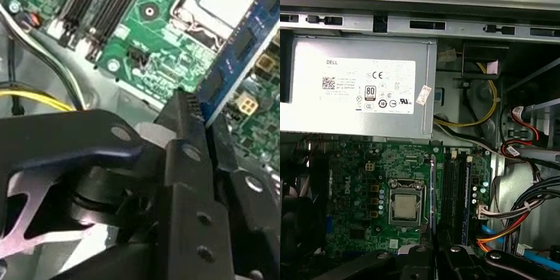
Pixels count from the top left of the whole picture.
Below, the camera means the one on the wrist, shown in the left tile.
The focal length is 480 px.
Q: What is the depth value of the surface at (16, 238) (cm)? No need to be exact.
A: The camera is 10cm from the surface at (16, 238).
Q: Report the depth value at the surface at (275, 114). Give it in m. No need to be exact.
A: Its depth is about 0.34m.
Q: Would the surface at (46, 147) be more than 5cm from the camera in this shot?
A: yes
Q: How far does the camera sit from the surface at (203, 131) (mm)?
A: Estimated at 148mm.
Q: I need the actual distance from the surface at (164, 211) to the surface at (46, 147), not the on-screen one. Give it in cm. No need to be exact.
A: I'd say 3cm.
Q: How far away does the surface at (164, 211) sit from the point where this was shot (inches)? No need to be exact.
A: It's about 4in away.
